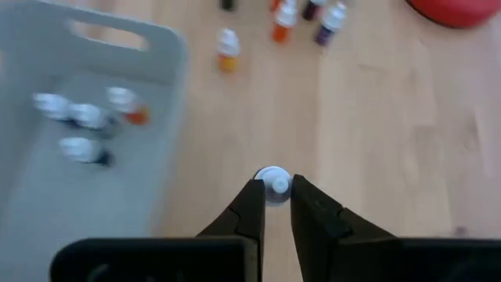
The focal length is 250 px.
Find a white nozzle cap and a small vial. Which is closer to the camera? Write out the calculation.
White nozzle cap: pixel (81, 149), depth ≈ 18.8 cm
Small vial: pixel (228, 48), depth ≈ 23.2 cm
Compare the depths: 18.8 < 23.2
Closer to the camera: white nozzle cap
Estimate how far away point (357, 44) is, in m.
0.295
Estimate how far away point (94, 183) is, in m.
0.212
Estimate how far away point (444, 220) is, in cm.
24.2
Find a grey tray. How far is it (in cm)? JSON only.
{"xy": [70, 200], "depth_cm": 20.5}
